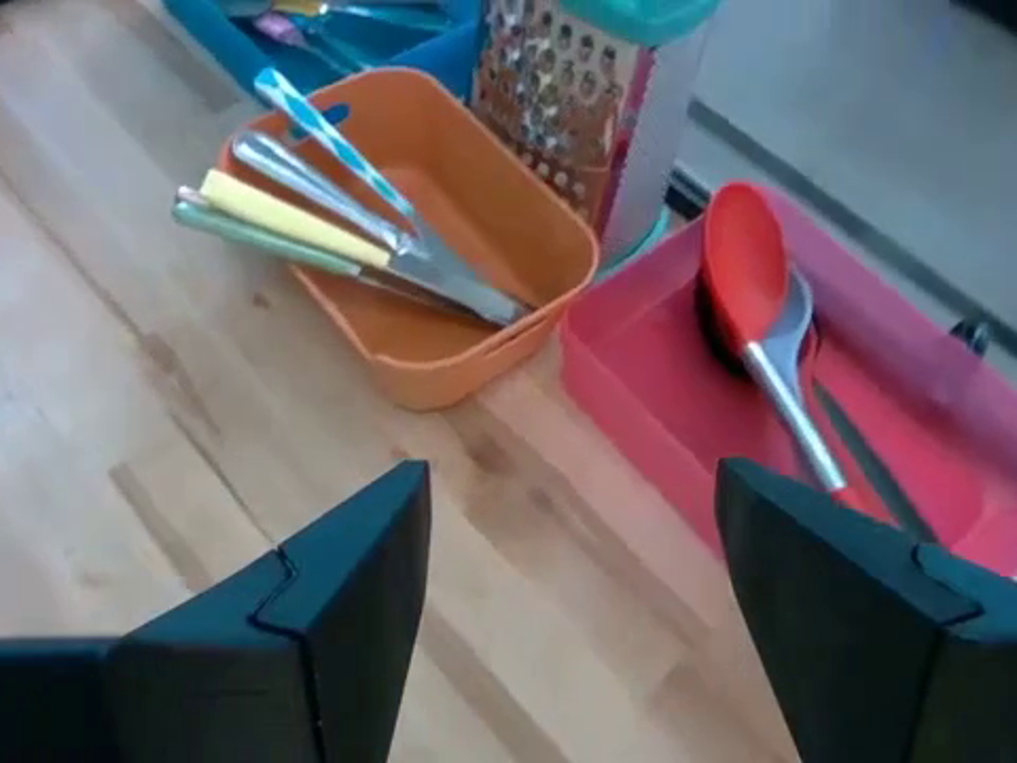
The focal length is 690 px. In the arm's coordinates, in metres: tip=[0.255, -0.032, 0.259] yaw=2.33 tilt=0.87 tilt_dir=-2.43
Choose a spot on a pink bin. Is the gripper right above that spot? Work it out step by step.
Pink bin: at (844, 458)
Where the gripper would land: (517, 680)
Offset right in the image: about 0.171 m
Offset up in the image: about 0.103 m
Image right, in the arm's axes = (cos(yaw), sin(yaw)) = (cos(2.33), sin(2.33)) = (-0.688, 0.725)
Image up, in the arm's axes = (-sin(yaw), cos(yaw)) = (-0.725, -0.688)
Move = offset right * image right + offset up * image up = 0.171 * (-0.688, 0.725) + 0.103 * (-0.725, -0.688) = (-0.192, 0.053) m
Target = tip + move = (0.255, -0.032) + (-0.192, 0.053) = (0.063, 0.021) m
Distance to move = sqrt((-0.192)^2 + 0.053^2) = 0.199 m
Lined up (within 0.02 m)? 0.199 >= 0.02, so no
